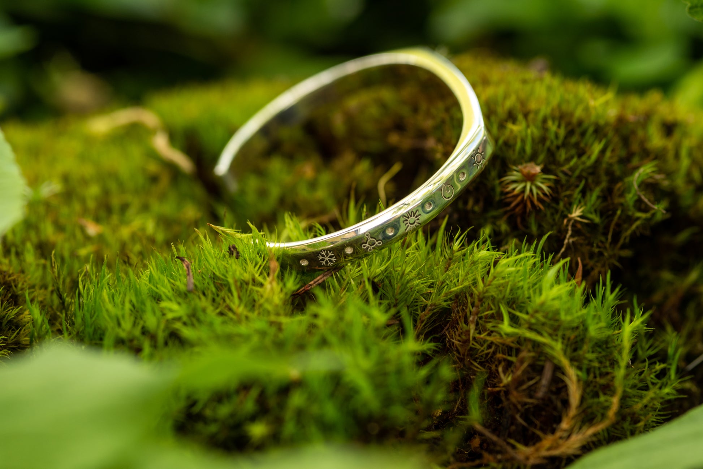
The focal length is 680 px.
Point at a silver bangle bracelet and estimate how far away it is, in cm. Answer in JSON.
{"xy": [406, 206], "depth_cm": 12.8}
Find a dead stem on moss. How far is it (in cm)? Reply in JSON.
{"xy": [148, 123], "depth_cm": 21.3}
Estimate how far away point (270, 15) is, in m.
0.300
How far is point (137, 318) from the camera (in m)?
0.115
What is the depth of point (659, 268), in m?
0.156
